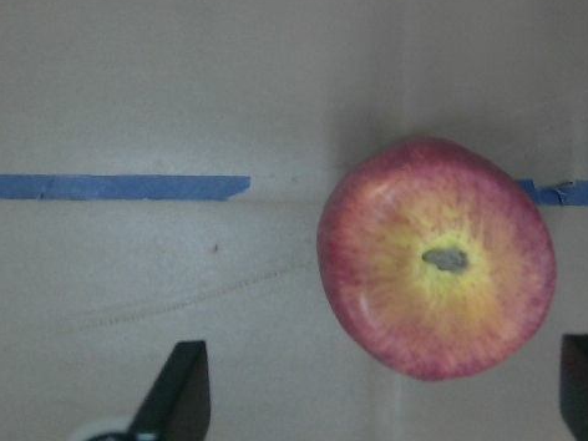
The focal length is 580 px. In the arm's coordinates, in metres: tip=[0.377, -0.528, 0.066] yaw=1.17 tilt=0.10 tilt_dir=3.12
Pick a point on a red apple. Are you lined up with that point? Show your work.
Red apple: pixel (435, 257)
Where the gripper would land: (379, 339)
Error right in the image ~ 0.016 m
Error up in the image ~ 0.024 m
Image right, in the arm's axes = (cos(yaw), sin(yaw)) = (cos(1.17), sin(1.17)) = (0.390, 0.921)
Image up, in the arm's axes = (-sin(yaw), cos(yaw)) = (-0.921, 0.390)
Move = error right * image right + error up * image up = 0.016 * (0.390, 0.921) + 0.024 * (-0.921, 0.390) = (-0.016, 0.024) m
New position = tip + move = (0.377, -0.528) + (-0.016, 0.024) = (0.361, -0.504) m
Length of the move = sqrt((-0.016)**2 + 0.024**2) = 0.029 m
Lined up (within 0.02 m)? 0.029 >= 0.02, so no
